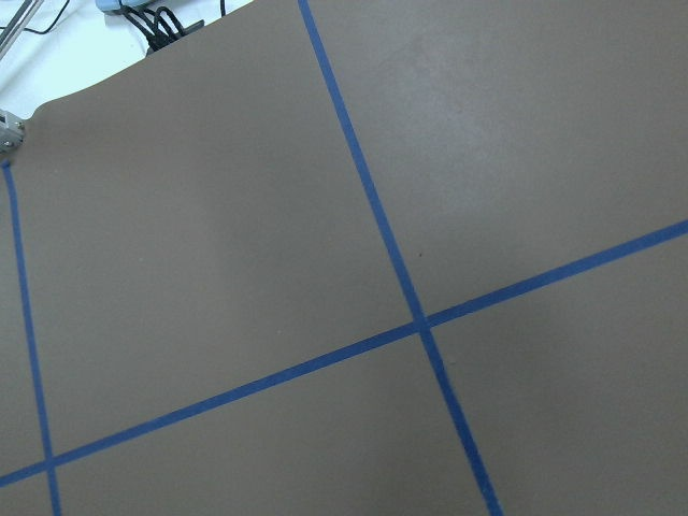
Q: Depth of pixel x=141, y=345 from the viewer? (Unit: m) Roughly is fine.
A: Somewhere near 0.49 m.
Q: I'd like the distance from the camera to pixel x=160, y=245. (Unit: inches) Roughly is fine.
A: About 20 in.
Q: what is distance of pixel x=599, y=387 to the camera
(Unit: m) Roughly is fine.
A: I'd estimate 0.37 m.
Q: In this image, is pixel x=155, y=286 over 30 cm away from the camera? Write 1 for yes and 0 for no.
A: 1
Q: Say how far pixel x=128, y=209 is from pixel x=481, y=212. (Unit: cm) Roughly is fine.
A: That's roughly 36 cm.
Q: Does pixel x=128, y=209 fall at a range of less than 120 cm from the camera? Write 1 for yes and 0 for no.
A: 1
